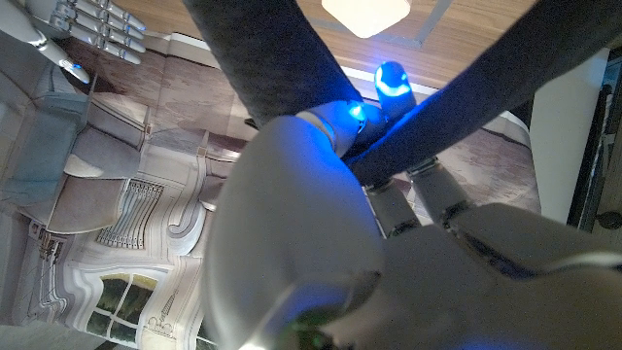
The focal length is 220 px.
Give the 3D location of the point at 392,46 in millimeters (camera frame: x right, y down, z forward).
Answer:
(162, -258, 435)

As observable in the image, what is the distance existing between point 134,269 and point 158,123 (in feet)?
1.40

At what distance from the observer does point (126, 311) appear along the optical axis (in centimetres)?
66.6

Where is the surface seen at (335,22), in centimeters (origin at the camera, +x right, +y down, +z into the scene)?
(4.6, -28.8, 41.5)

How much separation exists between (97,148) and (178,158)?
21.4 cm

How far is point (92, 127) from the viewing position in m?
0.61

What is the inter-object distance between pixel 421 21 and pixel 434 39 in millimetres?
48

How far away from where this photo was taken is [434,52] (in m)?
0.42

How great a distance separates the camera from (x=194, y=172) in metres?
0.65

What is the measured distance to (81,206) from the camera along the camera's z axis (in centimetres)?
63.0

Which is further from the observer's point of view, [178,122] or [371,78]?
[178,122]

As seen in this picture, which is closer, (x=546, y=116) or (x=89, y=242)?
(x=89, y=242)

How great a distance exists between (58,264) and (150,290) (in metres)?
0.24

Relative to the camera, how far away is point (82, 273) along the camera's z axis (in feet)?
2.07

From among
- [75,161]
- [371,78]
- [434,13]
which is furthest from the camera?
[75,161]

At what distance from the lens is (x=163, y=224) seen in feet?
2.03

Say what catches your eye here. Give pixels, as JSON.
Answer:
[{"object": "dark strap", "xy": [263, 58]}]

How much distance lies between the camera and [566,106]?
48.04 inches
